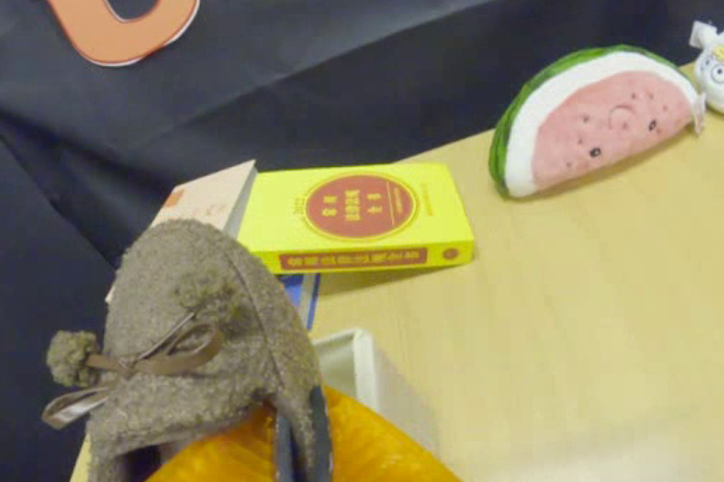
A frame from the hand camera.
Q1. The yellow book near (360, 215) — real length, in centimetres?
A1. Looks like 26.5 cm.

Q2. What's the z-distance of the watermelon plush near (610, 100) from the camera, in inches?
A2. The watermelon plush near (610, 100) sits about 17.8 in away.

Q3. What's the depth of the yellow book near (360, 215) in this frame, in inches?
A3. It's 20.6 in away.

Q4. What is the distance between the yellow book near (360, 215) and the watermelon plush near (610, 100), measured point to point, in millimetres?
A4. Approximately 346 mm.

